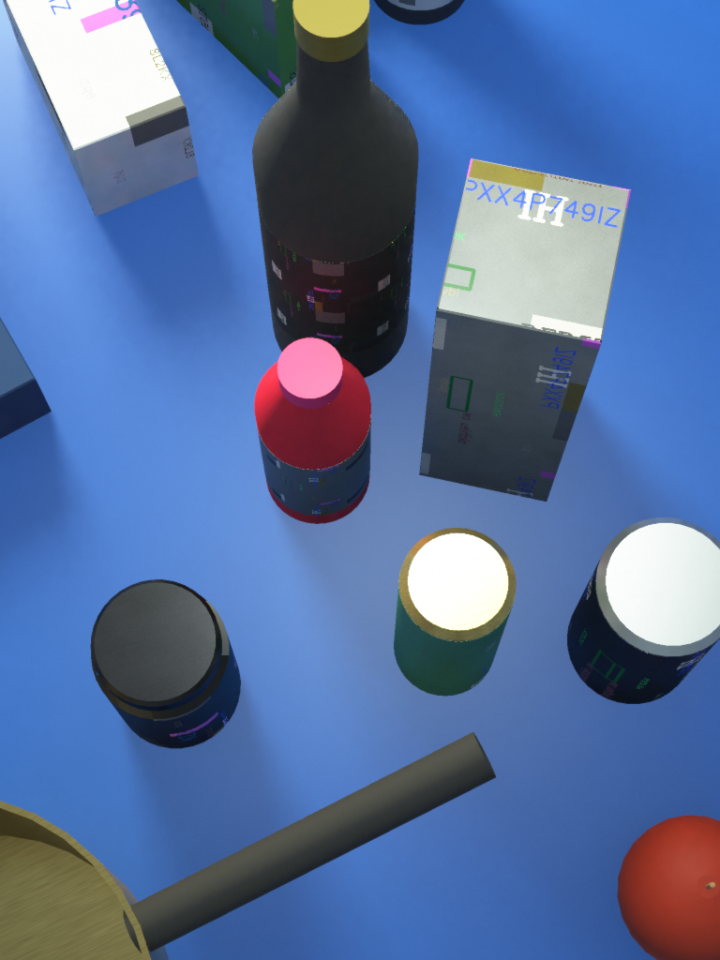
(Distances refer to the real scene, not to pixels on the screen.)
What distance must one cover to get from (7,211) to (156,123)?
0.118 m

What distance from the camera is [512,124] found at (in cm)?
97.8

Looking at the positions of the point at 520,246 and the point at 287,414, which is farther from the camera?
the point at 287,414

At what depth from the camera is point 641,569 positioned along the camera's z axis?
766 millimetres

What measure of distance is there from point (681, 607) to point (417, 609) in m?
0.121

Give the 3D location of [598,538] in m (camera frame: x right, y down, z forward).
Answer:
(0.128, 0.031, 0.898)

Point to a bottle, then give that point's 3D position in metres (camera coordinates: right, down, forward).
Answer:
[337,194], at (-0.010, -0.126, 0.736)

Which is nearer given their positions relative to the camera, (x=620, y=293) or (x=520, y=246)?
(x=520, y=246)

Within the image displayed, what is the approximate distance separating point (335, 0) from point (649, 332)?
34.7 cm

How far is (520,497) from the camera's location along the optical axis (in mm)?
905

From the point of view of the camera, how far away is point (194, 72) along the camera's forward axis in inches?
38.93

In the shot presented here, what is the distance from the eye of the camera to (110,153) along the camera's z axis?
2.967 ft

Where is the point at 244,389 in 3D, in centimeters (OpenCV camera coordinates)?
(-6.4, -5.0, 92.5)

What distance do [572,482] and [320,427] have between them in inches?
7.19

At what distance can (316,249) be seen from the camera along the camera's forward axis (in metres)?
0.773

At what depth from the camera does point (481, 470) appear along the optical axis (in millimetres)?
879

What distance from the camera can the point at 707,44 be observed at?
995 millimetres

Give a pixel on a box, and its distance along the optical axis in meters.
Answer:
[106,96], 0.896 meters

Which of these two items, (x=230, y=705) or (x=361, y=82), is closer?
(x=361, y=82)
